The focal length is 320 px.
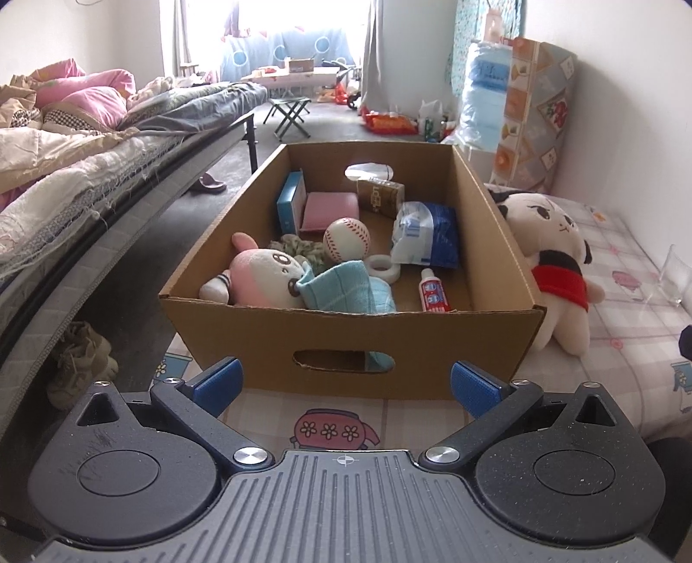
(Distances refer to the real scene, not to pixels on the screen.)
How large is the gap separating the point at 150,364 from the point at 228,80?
378.4cm

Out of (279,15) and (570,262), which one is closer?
(570,262)

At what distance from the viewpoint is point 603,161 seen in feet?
1.93

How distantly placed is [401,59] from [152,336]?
7.958 feet

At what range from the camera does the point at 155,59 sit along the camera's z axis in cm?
202.1

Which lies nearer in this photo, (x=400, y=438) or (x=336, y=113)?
(x=400, y=438)

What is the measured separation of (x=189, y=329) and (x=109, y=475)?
0.21 m

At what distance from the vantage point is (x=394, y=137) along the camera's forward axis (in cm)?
214.0

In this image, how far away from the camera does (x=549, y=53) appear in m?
0.55

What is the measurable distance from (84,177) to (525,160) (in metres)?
1.07

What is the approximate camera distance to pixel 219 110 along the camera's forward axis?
3.003 ft

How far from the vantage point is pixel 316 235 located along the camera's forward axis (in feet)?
1.51

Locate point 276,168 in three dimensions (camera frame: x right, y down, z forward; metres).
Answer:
(-0.104, -0.169, 0.440)

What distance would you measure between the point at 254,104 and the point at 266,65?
2.79m

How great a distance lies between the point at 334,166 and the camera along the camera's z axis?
0.50m

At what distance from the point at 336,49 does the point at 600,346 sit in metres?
3.88

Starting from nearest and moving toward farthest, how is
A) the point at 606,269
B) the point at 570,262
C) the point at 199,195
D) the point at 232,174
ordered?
the point at 570,262, the point at 606,269, the point at 199,195, the point at 232,174

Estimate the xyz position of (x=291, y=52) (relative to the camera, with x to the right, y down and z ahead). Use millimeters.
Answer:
(-655, -2700, 3028)

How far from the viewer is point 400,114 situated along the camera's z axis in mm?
2269

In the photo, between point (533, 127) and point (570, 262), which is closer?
point (570, 262)

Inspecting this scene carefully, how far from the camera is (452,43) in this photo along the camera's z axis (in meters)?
1.83

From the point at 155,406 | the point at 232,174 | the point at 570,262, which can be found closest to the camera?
the point at 155,406

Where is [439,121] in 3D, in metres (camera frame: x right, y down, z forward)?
(0.666, -1.193, 2.088)
